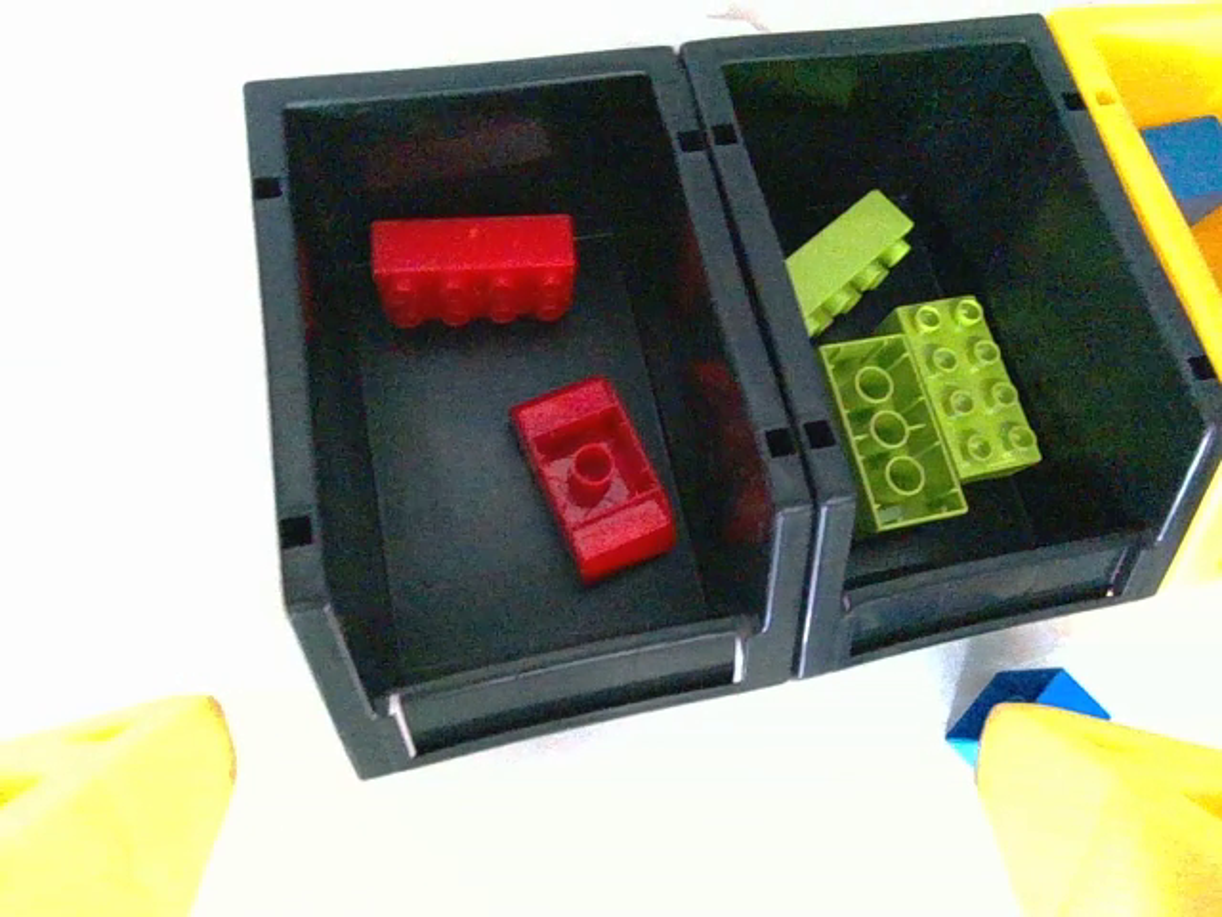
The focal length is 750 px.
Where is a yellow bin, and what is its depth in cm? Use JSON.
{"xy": [1142, 62], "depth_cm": 25.0}
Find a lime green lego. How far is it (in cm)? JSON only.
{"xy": [905, 476], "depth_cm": 24.7}
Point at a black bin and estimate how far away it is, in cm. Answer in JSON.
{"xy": [451, 629], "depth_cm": 23.5}
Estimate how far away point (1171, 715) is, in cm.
25.1
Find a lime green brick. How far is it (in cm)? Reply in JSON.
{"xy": [974, 396], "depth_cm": 25.4}
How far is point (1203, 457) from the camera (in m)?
0.200
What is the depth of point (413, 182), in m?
0.229
